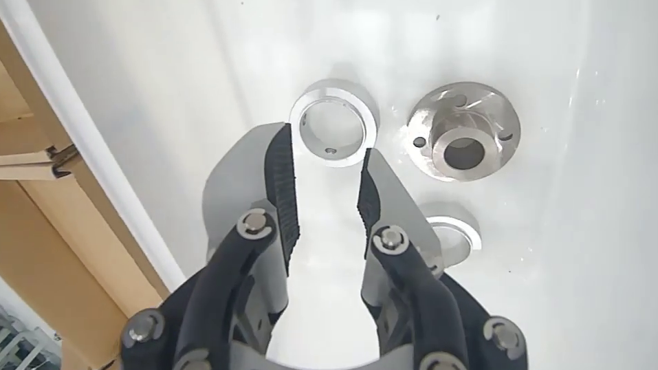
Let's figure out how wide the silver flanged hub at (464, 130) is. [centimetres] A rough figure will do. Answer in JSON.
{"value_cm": 5}
